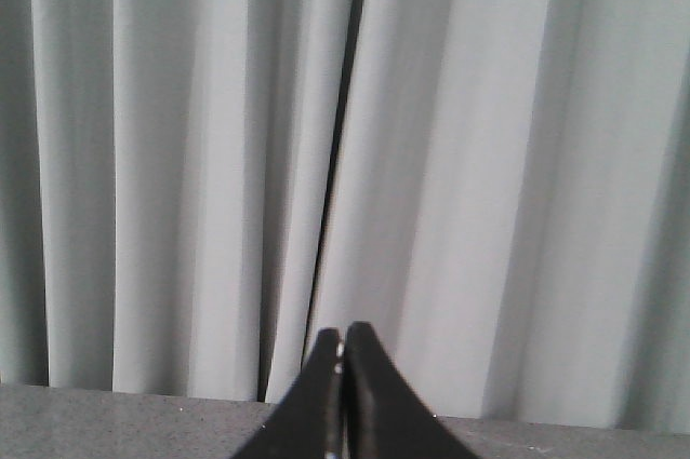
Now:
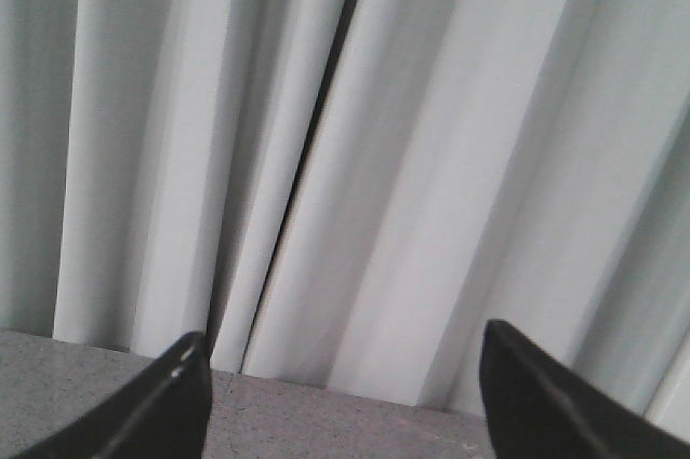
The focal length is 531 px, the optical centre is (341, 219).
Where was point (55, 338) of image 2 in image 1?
[115, 390]
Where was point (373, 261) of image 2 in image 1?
[412, 272]
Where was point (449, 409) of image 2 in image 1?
[516, 418]
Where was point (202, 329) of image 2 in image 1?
[255, 363]
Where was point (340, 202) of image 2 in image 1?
[370, 215]
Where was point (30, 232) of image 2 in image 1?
[85, 289]
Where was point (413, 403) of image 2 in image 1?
[477, 415]
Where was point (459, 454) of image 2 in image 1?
[534, 457]
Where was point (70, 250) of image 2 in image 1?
[123, 298]
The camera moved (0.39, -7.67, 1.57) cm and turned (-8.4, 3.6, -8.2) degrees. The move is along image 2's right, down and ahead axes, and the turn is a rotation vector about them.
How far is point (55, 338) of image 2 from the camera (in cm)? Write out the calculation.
In image 1: (115, 390)
Lens distortion: small
Without the rotation = (115, 390) rotated by (8.4, -3.6, 8.2) degrees = (66, 276)
Disparity in y = 276 - 338 = -62 px
Pixels from centre = 276 - 219 = 57 px
Depth = (focal length × move down - pixels from centre × move ahead) / disparity = (531 × (-7.67) - 57 × 1.57) / (-62) = (-4072.77 - 89.49) / (-62) = -4162.26 / (-62) = 67.1 cm
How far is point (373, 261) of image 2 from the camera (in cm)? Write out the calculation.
In image 1: (412, 272)
Lens distortion: small
Without the rotation = (412, 272) rotated by (8.4, -3.6, 8.2) degrees = (375, 201)
Disparity in y = 201 - 261 = -60 px
Pixels from centre = 201 - 219 = -18 px
Depth = (focal length × move down - pixels from centre × move ahead) / disparity = (531 × (-7.67) - (-18) × 1.57) / (-60) = (-4072.77 - (-28.26)) / (-60) = -4044.51 / (-60) = 67.4 cm
